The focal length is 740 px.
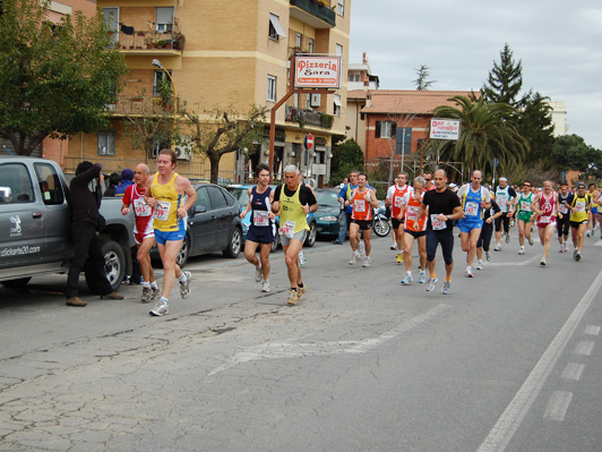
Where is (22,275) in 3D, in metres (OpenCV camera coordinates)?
(-3.49, 0.62, 9.23)

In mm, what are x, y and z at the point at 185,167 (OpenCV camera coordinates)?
(-5935, -3011, 37747)

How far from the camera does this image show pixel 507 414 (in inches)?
219

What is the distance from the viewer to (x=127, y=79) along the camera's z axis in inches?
1567

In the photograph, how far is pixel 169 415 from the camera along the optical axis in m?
5.25

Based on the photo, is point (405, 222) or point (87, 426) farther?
point (405, 222)

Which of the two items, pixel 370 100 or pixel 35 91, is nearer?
pixel 35 91

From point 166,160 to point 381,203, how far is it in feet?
59.2

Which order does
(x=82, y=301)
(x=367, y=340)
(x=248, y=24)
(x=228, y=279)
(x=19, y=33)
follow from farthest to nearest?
(x=248, y=24) → (x=19, y=33) → (x=228, y=279) → (x=82, y=301) → (x=367, y=340)

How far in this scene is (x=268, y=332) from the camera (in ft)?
27.2

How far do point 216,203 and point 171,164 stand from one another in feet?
20.5

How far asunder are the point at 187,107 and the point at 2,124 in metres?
20.1

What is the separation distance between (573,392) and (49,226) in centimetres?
676

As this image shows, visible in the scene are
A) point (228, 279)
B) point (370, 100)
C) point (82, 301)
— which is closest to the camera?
point (82, 301)

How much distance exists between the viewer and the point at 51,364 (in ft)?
21.9

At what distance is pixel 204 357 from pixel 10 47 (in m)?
14.2

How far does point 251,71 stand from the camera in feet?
120

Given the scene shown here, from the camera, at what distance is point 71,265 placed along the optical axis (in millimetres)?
9780

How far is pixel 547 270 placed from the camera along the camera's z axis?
1641 centimetres

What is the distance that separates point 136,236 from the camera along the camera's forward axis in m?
10.7

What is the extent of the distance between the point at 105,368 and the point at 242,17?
32.2 metres

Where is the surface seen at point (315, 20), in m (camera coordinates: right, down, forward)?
(0.82, -11.84, 42.62)

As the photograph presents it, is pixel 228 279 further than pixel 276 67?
No
